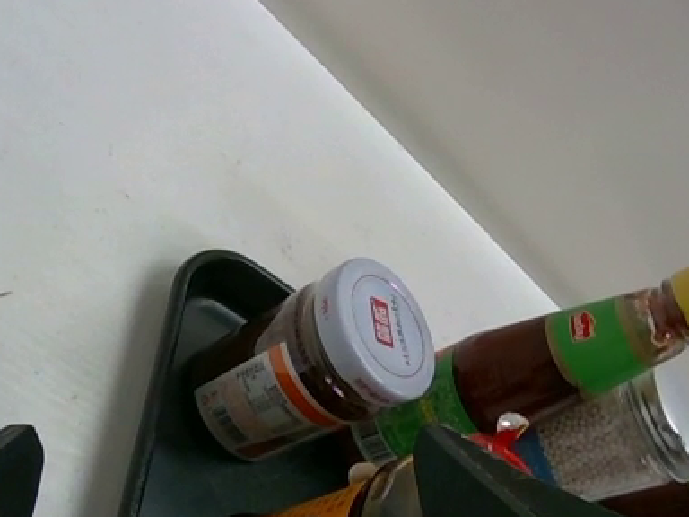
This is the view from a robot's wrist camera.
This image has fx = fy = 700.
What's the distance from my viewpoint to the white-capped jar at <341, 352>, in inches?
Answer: About 10.2 in
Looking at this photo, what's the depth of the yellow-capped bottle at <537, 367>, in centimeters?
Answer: About 30.4 cm
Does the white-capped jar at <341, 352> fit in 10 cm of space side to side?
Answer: Yes
